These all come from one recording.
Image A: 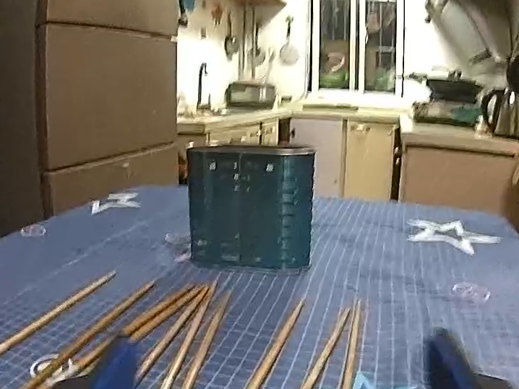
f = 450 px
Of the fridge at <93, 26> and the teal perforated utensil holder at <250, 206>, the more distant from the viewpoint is the fridge.
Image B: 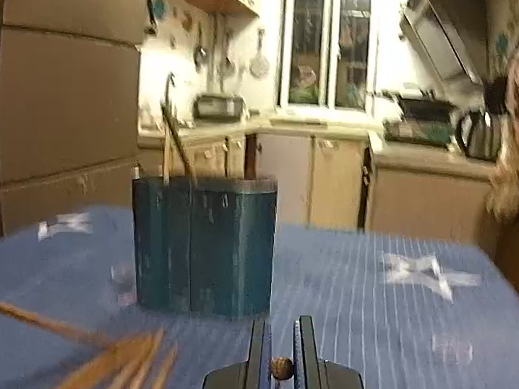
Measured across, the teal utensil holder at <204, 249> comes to 142 mm.
